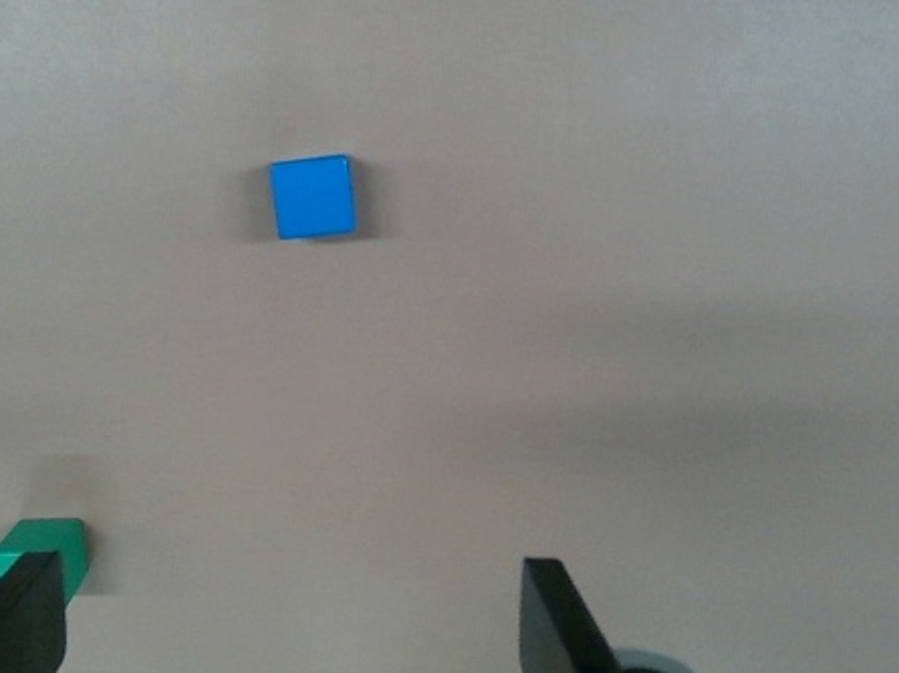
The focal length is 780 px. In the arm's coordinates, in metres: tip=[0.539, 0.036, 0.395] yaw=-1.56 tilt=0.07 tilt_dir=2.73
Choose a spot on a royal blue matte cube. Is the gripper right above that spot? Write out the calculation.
Royal blue matte cube: at (313, 194)
Where the gripper would land: (346, 278)
Offset right in the image ≈ -0.018 m
Offset up in the image ≈ 0.061 m
Image right, in the arm's axes = (cos(yaw), sin(yaw)) = (cos(-1.56), sin(-1.56)) = (0.011, -1.000)
Image up, in the arm's axes = (-sin(yaw), cos(yaw)) = (1.000, 0.011)
Move = offset right × image right + offset up × image up = -0.018 × (0.011, -1.000) + 0.061 × (1.000, 0.011) = (0.061, 0.019) m
Goal = tip + move = (0.539, 0.036) + (0.061, 0.019) = (0.600, 0.055) m
Distance to move = √(0.061² + 0.019²) = 0.064 m
Lined up (within 0.02 m)? 0.064 ≥ 0.02, so no
